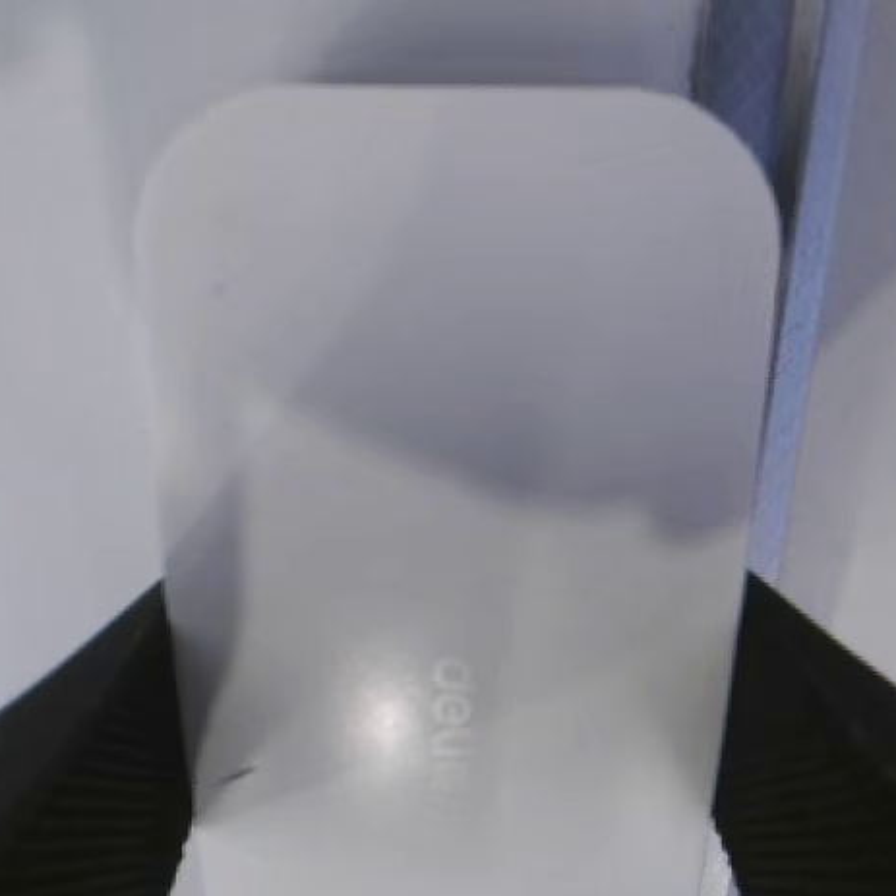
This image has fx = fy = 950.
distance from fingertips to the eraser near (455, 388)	4.3 cm
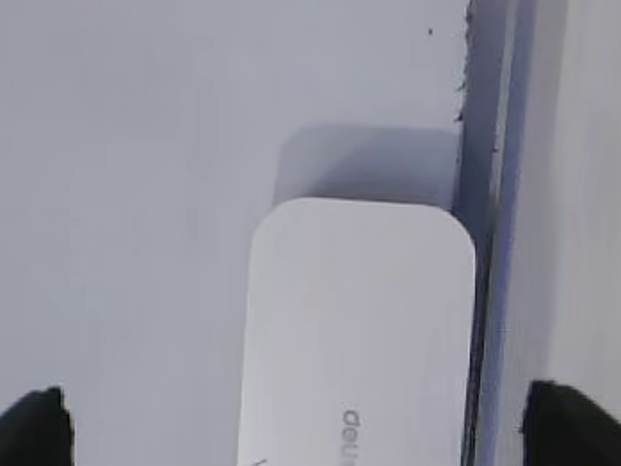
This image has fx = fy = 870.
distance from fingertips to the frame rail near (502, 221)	15.0 cm
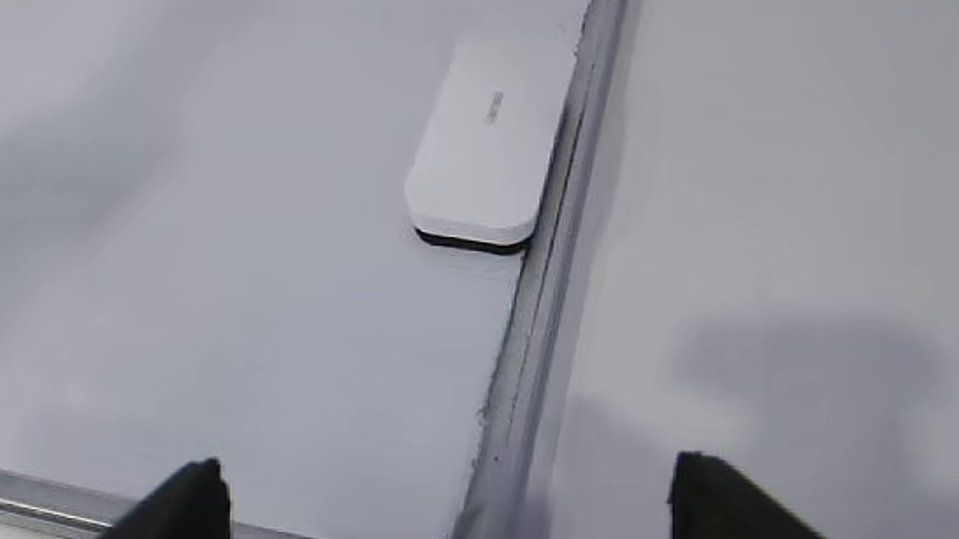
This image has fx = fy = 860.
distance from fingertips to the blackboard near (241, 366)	26.4 cm
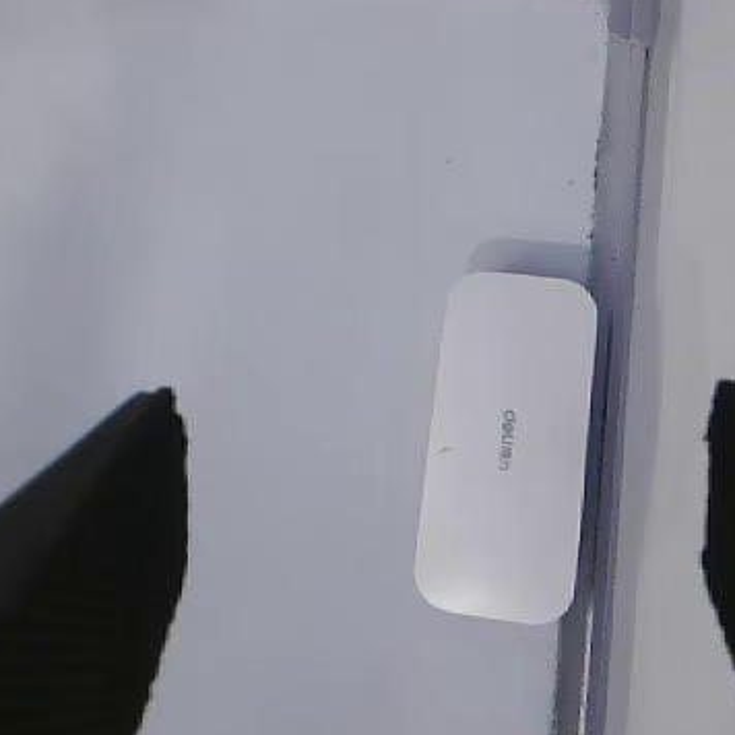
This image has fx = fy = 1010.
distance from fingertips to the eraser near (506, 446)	27.7 cm
